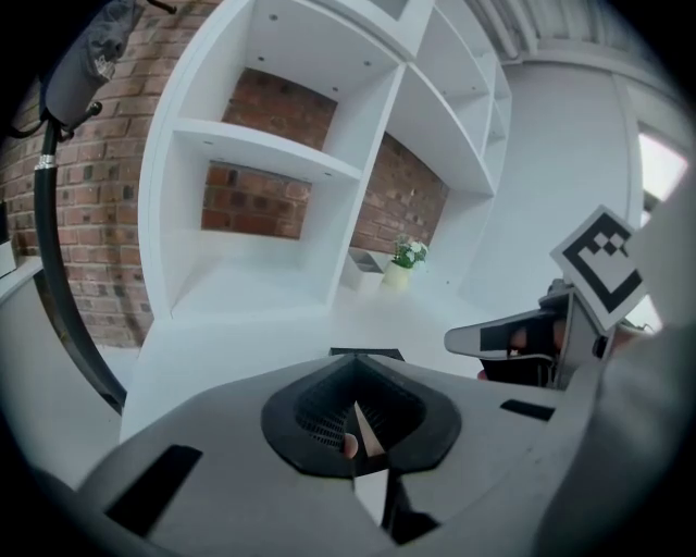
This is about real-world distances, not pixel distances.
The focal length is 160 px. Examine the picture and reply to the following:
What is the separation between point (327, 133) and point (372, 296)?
44.9 centimetres

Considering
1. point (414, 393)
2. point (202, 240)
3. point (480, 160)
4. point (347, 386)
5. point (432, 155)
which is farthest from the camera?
point (432, 155)

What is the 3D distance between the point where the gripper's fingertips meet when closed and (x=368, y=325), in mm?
207

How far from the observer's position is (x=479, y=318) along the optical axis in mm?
526

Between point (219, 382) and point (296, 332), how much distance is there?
0.126 meters

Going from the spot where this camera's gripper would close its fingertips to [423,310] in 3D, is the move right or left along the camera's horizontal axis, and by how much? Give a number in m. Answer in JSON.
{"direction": "right", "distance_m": 0.200}

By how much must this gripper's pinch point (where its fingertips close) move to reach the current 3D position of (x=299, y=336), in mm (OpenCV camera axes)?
(-86, 37, 123)

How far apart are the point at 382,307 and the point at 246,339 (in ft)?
0.981

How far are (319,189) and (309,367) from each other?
371mm

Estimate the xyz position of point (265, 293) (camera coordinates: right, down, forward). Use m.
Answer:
(-0.160, 0.030, 0.285)

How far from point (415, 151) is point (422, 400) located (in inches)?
28.30

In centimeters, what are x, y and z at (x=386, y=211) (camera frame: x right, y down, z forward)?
(15.0, -28.1, 66.7)

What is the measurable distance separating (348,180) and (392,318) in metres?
0.295

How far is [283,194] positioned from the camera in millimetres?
434

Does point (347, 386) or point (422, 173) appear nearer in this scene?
point (347, 386)

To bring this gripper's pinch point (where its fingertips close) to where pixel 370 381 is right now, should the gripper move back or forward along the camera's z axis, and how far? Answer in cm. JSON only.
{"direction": "back", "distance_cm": 2.2}

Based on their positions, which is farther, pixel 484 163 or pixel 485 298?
pixel 485 298

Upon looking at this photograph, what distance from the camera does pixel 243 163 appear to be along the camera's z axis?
10.69 inches

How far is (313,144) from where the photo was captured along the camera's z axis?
405 millimetres

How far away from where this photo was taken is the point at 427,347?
0.295m

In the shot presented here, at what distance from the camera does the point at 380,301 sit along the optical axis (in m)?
0.420

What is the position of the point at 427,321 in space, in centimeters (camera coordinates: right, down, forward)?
(19.8, 11.6, 39.6)

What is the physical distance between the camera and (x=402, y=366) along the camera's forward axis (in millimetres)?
89

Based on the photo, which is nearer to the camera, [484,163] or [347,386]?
[347,386]

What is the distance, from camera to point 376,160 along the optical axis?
1.747 ft

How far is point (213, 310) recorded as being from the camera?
200 mm

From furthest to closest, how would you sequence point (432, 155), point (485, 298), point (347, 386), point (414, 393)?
point (485, 298) → point (432, 155) → point (347, 386) → point (414, 393)
